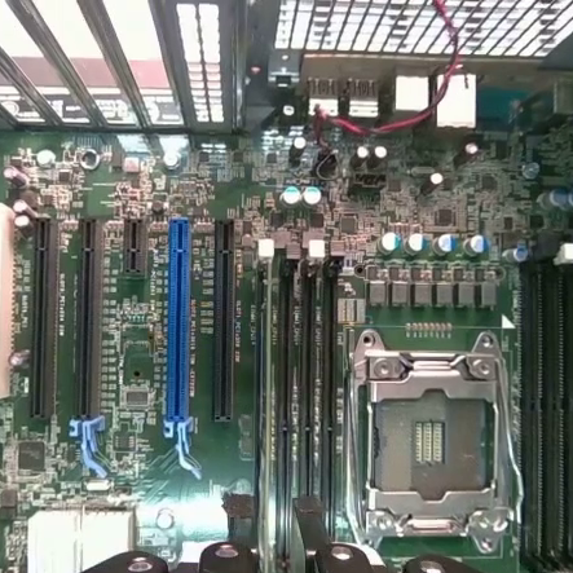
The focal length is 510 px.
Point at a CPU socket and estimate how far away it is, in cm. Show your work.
Position in the image: (427, 445)
Opposite edges: (430, 534), (434, 352)
Size in the image = √((434 − 430)² + (534 − 352)²) = 182 px
Physical size ≈ 8.4 cm
Distance from the camera = focal length × physical size ÷ size in the image = 510 × 8.4 ÷ 182 = 23.5 cm
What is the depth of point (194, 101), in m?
0.21
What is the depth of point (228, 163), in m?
0.24
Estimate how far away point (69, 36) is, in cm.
16.5
